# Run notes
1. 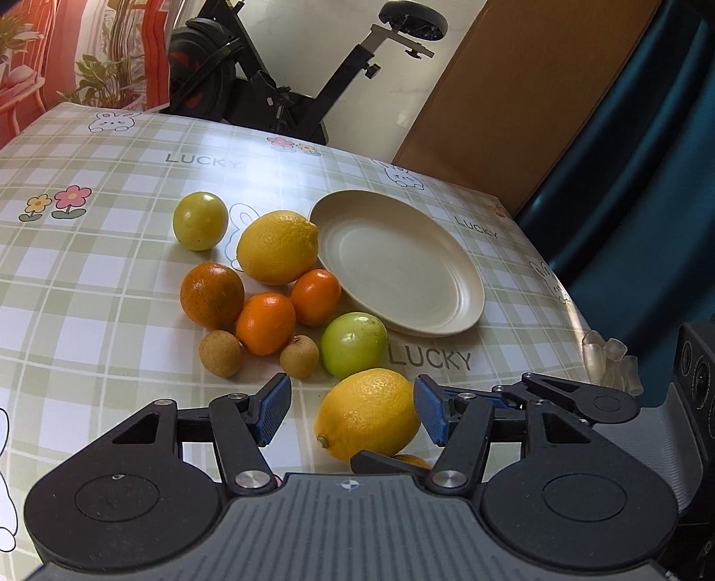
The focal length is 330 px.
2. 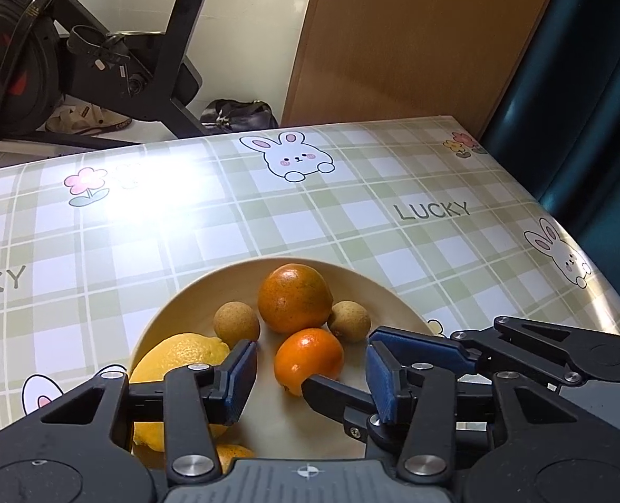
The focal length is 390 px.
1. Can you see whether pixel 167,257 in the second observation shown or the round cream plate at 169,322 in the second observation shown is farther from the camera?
Comparing the round cream plate at 169,322 in the second observation shown and pixel 167,257 in the second observation shown, the more distant object is pixel 167,257 in the second observation shown.
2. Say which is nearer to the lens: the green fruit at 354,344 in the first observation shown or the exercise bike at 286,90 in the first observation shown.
From the camera's viewpoint, the closer of the green fruit at 354,344 in the first observation shown and the exercise bike at 286,90 in the first observation shown is the green fruit.
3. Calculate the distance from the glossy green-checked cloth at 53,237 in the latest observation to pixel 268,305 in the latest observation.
The glossy green-checked cloth at 53,237 in the latest observation and pixel 268,305 in the latest observation are 182 millimeters apart.
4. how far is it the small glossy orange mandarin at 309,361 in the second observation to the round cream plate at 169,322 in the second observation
Measured point to point, the small glossy orange mandarin at 309,361 in the second observation and the round cream plate at 169,322 in the second observation are 84 millimeters apart.
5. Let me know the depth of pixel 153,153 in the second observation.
The distance from the camera to pixel 153,153 in the second observation comes out to 347 millimeters.
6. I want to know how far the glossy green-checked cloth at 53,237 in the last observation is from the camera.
From where the picture was taken, the glossy green-checked cloth at 53,237 in the last observation is about 258 millimeters away.
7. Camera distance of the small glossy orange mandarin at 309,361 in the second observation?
The small glossy orange mandarin at 309,361 in the second observation sits 206 millimeters from the camera.
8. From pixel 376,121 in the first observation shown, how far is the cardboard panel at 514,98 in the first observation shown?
Measured in 3D, the distance from pixel 376,121 in the first observation shown to the cardboard panel at 514,98 in the first observation shown is 761 millimeters.
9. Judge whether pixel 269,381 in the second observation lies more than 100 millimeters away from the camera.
yes
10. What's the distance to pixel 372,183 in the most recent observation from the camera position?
Pixel 372,183 in the most recent observation is at a depth of 379 millimeters.
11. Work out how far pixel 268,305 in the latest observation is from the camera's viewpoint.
The range from the camera to pixel 268,305 in the latest observation is 228 millimeters.
